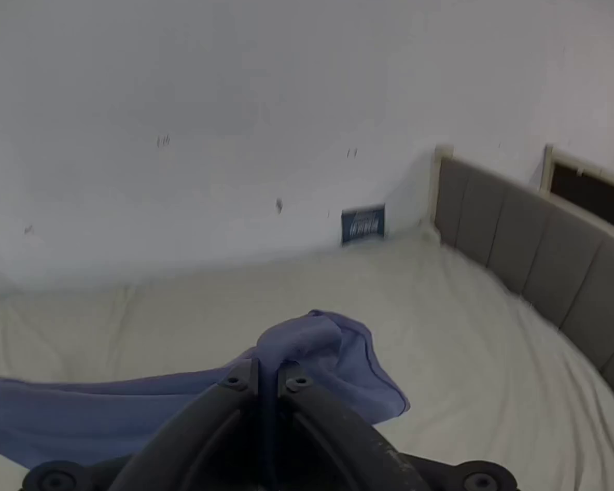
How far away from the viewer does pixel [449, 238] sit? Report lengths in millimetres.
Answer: 968 mm
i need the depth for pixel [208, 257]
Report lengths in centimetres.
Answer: 101.5 cm
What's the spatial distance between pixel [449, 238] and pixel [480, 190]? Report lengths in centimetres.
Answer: 23.5 cm
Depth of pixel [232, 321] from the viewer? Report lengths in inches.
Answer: 29.1 in
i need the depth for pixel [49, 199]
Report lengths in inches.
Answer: 30.0 in
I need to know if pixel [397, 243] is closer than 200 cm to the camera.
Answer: yes
